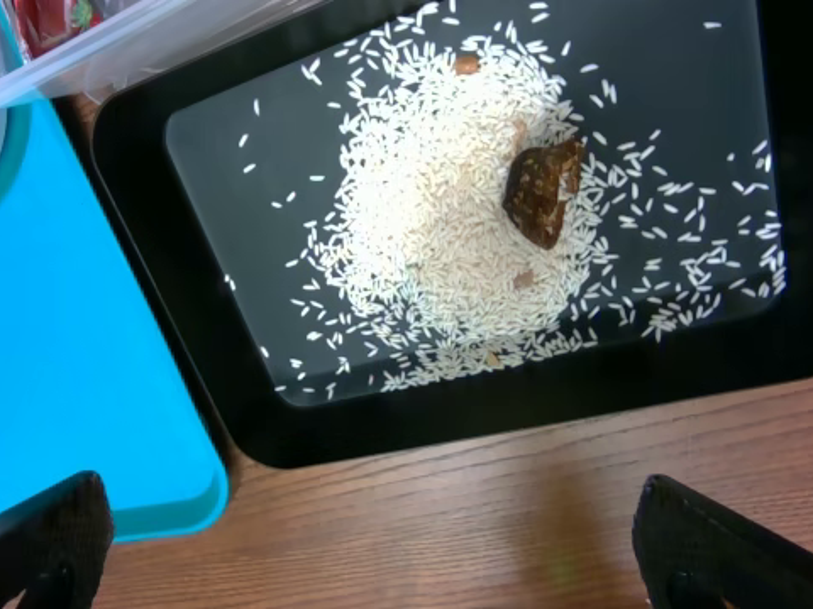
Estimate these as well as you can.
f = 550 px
Left/right offset of the brown scrap at (546,170) with respect to the end effector (cm)? Format: JSON Positive means right.

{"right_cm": 6.8}

How far does the TCP still need to travel forward to reach the level of the brown scrap at (546,170) (cm)? Format: JSON

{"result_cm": 14.4}

Determine if the black tray at (778,344) is positioned left of the end effector. Format: JSON

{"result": false}

how much further does the gripper need to advance to be level with the black tray at (778,344)
Report lengths in cm. Format: JSON

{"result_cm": 13.5}

